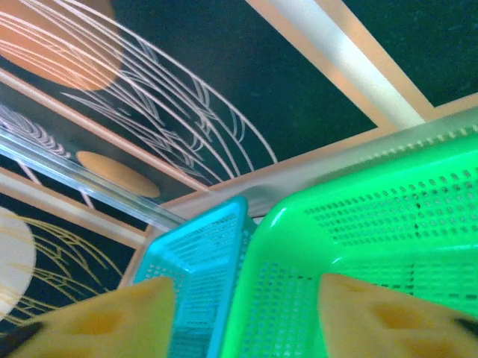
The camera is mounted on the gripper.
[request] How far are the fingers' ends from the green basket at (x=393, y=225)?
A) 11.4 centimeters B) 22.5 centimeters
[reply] B
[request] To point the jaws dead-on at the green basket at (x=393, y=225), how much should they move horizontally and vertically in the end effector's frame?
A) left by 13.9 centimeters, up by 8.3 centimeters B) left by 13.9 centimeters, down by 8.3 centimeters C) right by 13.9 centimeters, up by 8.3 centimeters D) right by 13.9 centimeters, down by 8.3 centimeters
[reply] D
